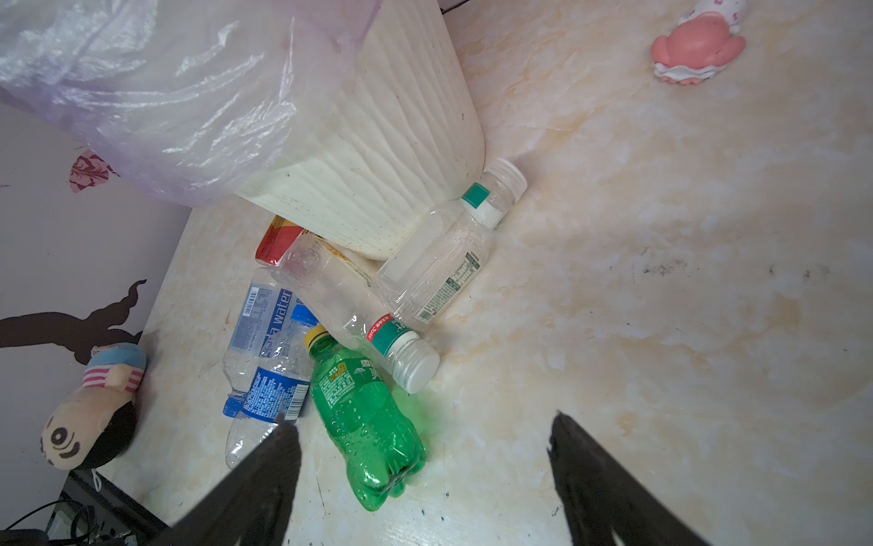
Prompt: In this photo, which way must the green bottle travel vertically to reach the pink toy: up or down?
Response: up

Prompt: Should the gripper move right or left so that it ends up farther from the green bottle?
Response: right

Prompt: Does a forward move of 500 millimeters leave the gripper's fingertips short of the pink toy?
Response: no

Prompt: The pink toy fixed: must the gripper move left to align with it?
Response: no

